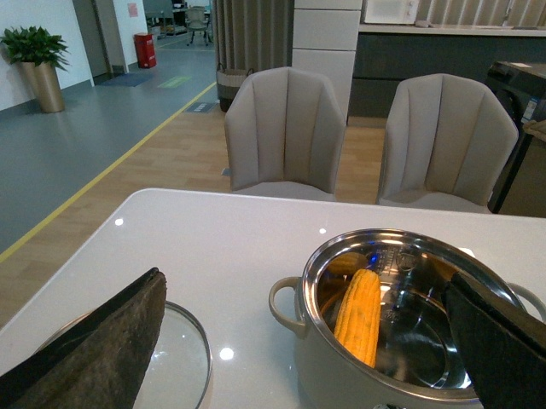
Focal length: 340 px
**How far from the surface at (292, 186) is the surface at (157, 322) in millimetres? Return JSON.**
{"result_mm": 1455}

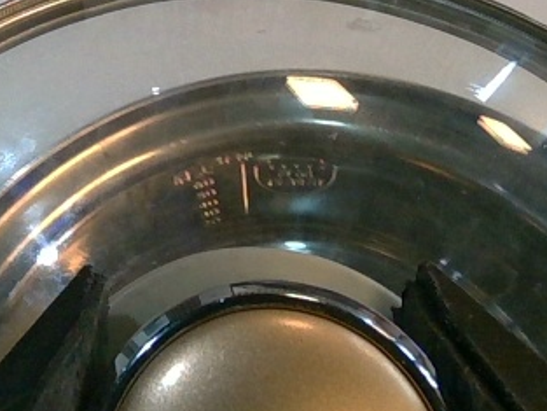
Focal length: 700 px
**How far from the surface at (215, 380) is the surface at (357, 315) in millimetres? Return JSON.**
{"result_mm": 19}

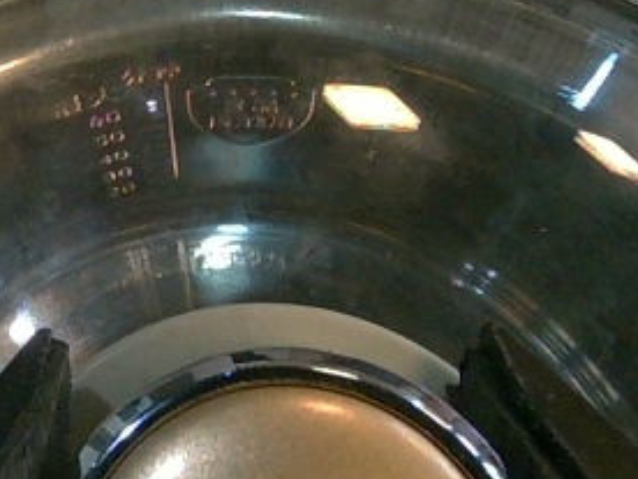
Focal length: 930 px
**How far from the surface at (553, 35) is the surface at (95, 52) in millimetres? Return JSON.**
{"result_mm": 90}

